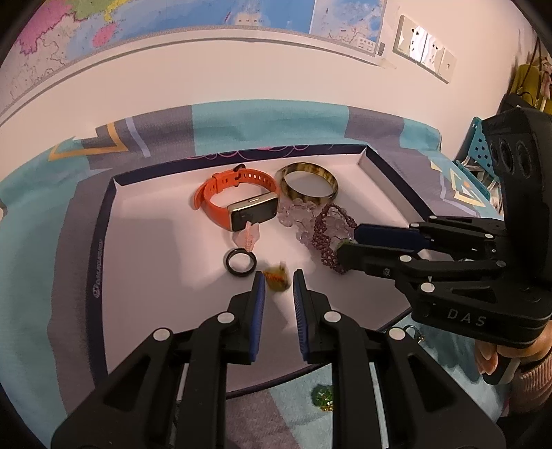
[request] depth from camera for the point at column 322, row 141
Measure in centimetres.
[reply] 31.2 centimetres
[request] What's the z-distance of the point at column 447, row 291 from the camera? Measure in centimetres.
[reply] 6.8 centimetres
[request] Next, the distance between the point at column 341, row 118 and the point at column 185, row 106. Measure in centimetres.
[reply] 24.7 centimetres
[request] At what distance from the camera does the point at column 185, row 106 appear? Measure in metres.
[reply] 0.230 metres
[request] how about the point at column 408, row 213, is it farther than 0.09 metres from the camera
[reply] Yes
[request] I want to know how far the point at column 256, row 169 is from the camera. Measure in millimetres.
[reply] 210 millimetres
